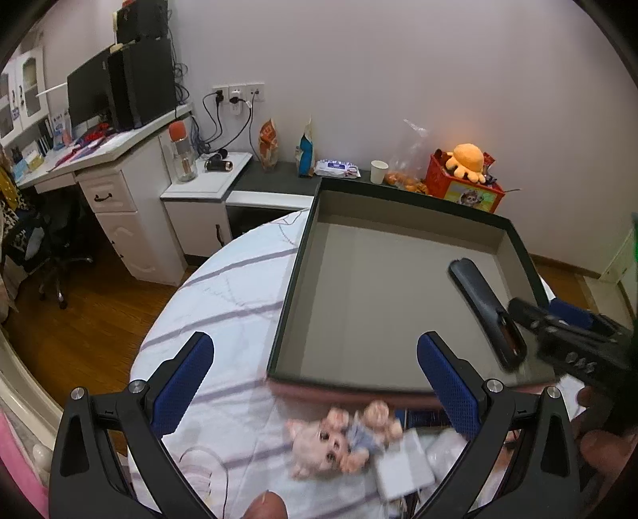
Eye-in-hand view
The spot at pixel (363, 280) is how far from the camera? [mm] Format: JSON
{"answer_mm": 256}
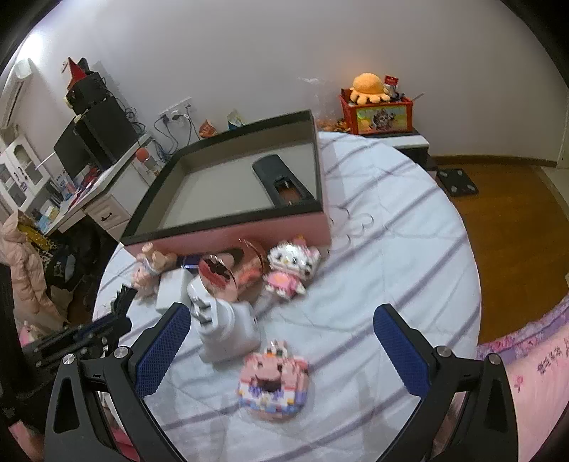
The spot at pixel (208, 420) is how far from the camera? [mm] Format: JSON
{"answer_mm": 140}
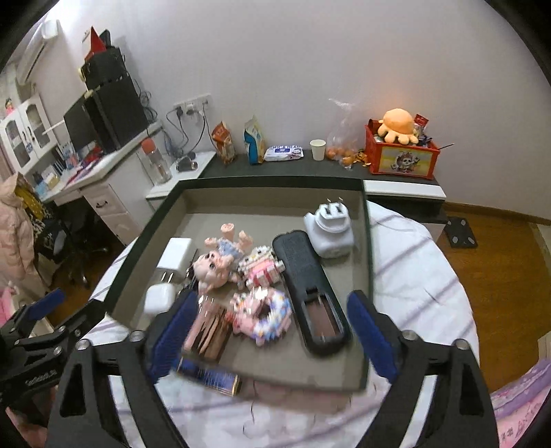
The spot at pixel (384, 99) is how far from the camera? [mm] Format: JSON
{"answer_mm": 743}
